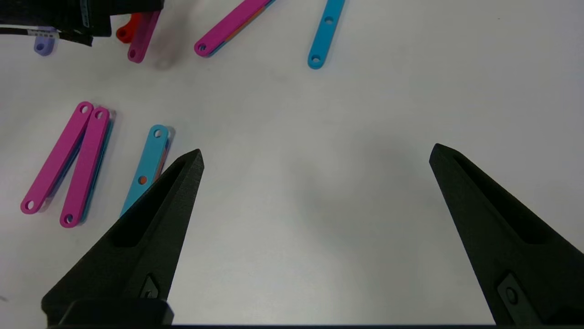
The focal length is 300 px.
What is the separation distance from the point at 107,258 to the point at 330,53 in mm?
304

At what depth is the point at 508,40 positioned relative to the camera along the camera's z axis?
1.016 feet

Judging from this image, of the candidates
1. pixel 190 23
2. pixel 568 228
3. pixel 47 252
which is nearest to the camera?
pixel 568 228

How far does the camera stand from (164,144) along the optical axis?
11.89 inches

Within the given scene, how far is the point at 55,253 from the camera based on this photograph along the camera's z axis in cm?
29.6

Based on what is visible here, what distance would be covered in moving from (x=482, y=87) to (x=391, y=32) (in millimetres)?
111

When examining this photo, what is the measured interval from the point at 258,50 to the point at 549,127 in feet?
1.002

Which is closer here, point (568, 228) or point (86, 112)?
point (568, 228)

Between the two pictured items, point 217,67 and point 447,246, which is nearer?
point 447,246

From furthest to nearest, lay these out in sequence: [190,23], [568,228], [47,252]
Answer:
[190,23] → [47,252] → [568,228]

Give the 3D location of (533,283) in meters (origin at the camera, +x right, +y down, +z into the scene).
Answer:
(0.056, 0.027, 0.069)

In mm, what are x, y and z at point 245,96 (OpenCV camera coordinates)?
(-53, -78, 320)

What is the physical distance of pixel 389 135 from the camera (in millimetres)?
295

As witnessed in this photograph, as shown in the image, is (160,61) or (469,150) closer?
(469,150)

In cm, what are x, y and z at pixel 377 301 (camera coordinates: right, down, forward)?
(7.2, 11.6, 25.7)

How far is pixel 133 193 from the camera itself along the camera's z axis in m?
0.293

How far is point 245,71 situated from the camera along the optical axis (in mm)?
328

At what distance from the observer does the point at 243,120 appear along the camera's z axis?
0.313 metres

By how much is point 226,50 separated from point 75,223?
0.782ft

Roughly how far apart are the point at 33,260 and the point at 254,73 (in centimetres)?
29.6

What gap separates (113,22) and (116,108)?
120 millimetres

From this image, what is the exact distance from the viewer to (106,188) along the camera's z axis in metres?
0.309

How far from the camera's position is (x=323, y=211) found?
28.1cm
